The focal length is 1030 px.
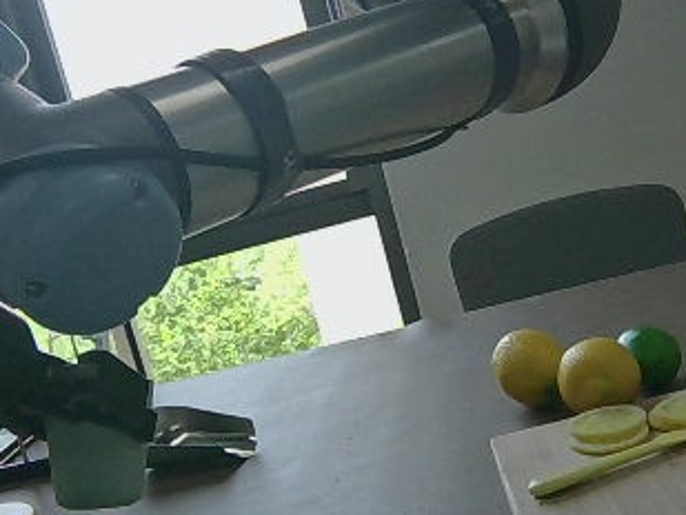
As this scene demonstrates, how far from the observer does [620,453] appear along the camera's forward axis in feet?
2.331

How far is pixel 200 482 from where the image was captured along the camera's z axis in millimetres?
960

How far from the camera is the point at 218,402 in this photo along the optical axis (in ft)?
4.081

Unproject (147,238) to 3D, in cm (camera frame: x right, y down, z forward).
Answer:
(-8.7, -0.8, 46.4)

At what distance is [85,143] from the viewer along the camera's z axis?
0.459 meters

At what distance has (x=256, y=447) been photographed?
101.8cm

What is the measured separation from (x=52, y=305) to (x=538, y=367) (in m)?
0.536

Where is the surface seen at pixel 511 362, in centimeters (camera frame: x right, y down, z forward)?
(14.9, 9.4, 91.1)

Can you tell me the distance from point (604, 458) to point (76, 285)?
0.409 metres

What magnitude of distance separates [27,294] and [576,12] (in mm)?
350

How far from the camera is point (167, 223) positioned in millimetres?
466

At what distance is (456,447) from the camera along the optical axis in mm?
864

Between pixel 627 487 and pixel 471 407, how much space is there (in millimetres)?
293

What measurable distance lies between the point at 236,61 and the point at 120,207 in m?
0.099

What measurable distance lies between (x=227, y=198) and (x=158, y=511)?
1.629 feet

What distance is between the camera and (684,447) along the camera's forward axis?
71.0 centimetres

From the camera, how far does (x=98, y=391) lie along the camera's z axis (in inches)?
24.59

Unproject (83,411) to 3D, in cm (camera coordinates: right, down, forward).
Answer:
(-15.6, 9.3, 61.9)
